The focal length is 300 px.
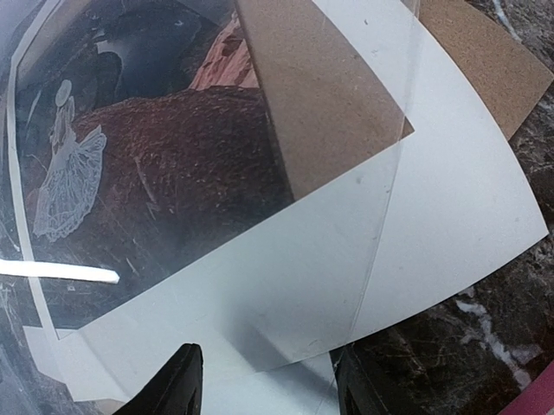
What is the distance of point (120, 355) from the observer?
14.0 cm

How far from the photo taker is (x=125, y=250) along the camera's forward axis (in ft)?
0.44

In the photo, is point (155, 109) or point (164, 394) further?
point (155, 109)

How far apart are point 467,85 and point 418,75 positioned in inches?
0.68

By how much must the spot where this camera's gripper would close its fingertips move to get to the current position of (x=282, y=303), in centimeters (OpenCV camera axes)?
(0.4, -1.8, 0.8)

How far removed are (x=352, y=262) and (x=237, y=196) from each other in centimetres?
4.7

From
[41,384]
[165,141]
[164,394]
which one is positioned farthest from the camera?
[41,384]

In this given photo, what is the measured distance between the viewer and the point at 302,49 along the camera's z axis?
3.88 inches

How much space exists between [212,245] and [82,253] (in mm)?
99

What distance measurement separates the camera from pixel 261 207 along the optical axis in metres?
0.10

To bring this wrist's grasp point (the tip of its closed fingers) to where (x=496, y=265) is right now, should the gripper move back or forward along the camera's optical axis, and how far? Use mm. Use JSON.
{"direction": "back", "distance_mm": 20}

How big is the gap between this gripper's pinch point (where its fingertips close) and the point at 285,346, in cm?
0.9

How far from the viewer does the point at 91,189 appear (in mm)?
148

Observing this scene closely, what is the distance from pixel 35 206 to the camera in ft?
0.60

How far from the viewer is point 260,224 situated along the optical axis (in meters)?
0.10

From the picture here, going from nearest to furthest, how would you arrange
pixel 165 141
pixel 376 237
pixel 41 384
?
pixel 376 237 < pixel 165 141 < pixel 41 384

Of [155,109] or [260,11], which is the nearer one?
[260,11]

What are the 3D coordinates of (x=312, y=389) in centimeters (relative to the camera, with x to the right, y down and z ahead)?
(1.6, 6.8, 9.7)

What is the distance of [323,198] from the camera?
96 millimetres

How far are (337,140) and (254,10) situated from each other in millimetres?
69

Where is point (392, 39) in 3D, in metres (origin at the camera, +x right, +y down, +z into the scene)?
(0.043, -0.059, 0.086)

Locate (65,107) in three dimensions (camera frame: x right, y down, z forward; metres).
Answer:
(-0.145, -0.071, 0.169)

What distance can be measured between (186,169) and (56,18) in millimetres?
258

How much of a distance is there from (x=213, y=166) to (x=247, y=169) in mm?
15

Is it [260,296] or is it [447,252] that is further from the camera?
[260,296]

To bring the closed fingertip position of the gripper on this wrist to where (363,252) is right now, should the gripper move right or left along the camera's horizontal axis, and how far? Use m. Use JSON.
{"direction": "right", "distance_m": 0.030}

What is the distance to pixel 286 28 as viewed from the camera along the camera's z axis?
0.331 ft
